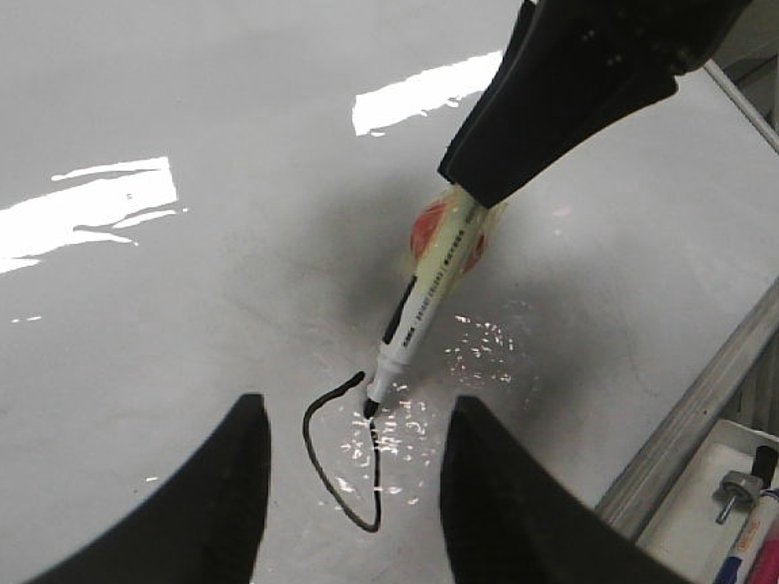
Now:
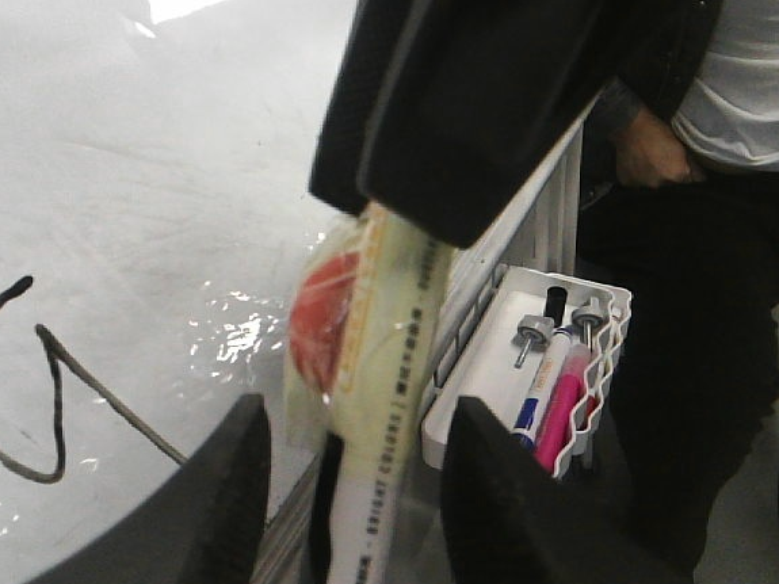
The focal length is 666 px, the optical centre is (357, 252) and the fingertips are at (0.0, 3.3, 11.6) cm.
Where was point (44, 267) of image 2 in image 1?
[371, 366]
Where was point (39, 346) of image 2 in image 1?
[367, 425]
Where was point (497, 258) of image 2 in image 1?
[718, 412]
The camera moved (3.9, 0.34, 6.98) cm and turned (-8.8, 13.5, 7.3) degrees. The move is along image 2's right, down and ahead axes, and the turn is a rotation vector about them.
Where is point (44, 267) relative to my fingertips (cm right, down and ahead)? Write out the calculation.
Same point in image 1: (371, 366)
Lens distortion: small
Corrected for the turn = (371, 366) rotated by (8.8, -13.5, -7.3) degrees = (221, 271)
Parallax in x = 221 − 44 = 177 px
Pixels from centre = 221 − 357 = -136 px
Depth = (focal length × move right − pixels from centre × move ahead) ÷ parallax = (666 × 3.9 − (-136) × 6.98) ÷ 177 = (2597.4 − (-949.28)) ÷ 177 = 3546.68 ÷ 177 = 20.0 cm
Right of the camera = (x − centre x) × depth ÷ focal length = (44 − 357) × 20.0 ÷ 666 = -9.4 cm
Down from the camera = (y − centre y) × depth ÷ focal length = (267 − 252) × 20.0 ÷ 666 = 0.5 cm
Offset = (right, down, depth) − fingertips = (-9.4, 0.5, 20.0) − (0.0, 3.3, 11.6) = (-9.4, -2.8, 8.4) cm
Between the fingers? no
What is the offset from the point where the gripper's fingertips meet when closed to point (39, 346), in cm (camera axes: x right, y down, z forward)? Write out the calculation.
Same point in image 1: (367, 425)
Lens distortion: small
Corrected for the turn = (367, 425) rotated by (8.8, -13.5, -7.3) degrees = (225, 329)
Parallax in x = 225 − 39 = 186 px
Pixels from centre = 225 − 357 = -132 px
Depth = (focal length × move right − pixels from centre × move ahead) ÷ parallax = (666 × 3.9 − (-132) × 6.98) ÷ 186 = (2597.4 − (-921.36)) ÷ 186 = 3518.76 ÷ 186 = 18.9 cm
Right of the camera = (x − centre x) × depth ÷ focal length = (39 − 357) × 18.9 ÷ 666 = -9.0 cm
Down from the camera = (y − centre y) × depth ÷ focal length = (346 − 252) × 18.9 ÷ 666 = 2.7 cm
Offset = (right, down, depth) − fingertips = (-9.0, 2.7, 18.9) − (0.0, 3.3, 11.6) = (-9.0, -0.6, 7.3) cm
Between the fingers? no
